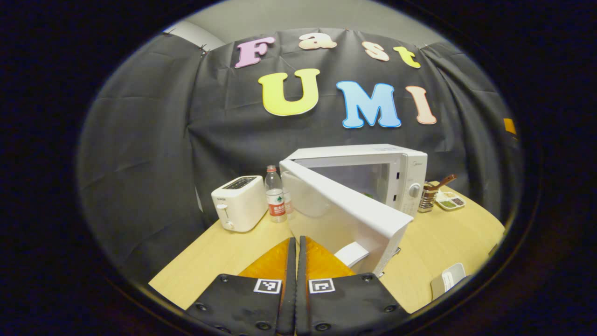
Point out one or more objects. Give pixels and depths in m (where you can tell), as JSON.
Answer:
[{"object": "white toaster", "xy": [238, 203], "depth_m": 0.449}, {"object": "wooden table", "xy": [219, 255], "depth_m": 0.343}, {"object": "white microwave", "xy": [401, 168], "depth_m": 0.366}, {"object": "water bottle", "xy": [276, 198]}]

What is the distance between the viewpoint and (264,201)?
0.625 m

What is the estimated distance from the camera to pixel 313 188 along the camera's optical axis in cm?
20.7

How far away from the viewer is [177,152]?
64.2 cm

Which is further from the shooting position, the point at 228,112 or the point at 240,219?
the point at 228,112

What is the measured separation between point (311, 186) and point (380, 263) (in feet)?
0.486

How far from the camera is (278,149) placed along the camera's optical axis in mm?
763

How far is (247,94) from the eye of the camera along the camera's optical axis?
71.7cm

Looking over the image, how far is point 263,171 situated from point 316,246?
70.6cm

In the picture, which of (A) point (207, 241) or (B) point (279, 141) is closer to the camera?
(A) point (207, 241)

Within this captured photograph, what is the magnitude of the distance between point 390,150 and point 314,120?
0.444 m

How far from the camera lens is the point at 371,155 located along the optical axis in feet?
1.219

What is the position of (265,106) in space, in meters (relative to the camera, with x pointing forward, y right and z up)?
(0.720, -0.177, 0.390)

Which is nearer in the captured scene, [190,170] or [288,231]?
[288,231]

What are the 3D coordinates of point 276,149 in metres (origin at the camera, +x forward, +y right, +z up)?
(0.764, -0.114, 0.122)

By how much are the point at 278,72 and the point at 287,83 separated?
0.390 feet

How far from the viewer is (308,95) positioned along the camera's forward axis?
2.302 ft

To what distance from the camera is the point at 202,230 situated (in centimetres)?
73.7
